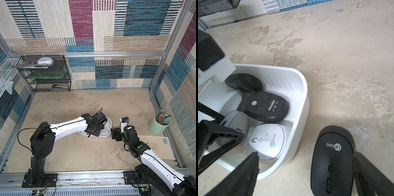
Along the approach vector, what's the offset from the TCP to the black mouse at (332,161)? about 3.5 cm
Give the two-axis move, ignoring depth, that centers the gripper on the black mouse at (332,161). right: 3.6 cm / down: 5.2 cm
